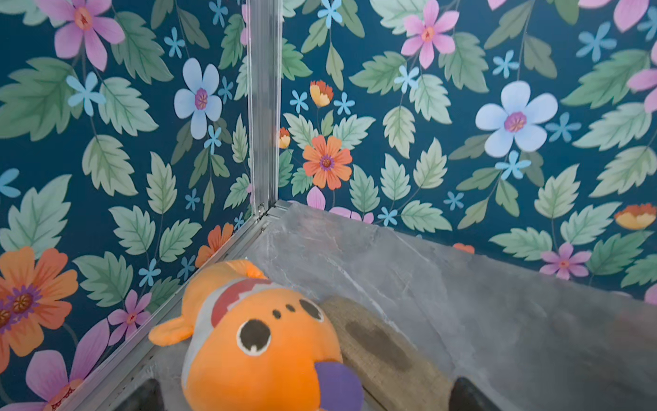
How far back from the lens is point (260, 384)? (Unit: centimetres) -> Its depth is about 19.4 centimetres.
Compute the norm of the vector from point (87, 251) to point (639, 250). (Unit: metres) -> That's roughly 0.653 metres.
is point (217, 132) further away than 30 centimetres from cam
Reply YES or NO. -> YES
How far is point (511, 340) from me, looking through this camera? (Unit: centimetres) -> The camera is 37.0 centimetres from point (511, 340).
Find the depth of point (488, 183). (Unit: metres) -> The camera is 0.467 metres from point (488, 183).
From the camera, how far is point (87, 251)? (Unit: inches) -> About 10.9 inches.
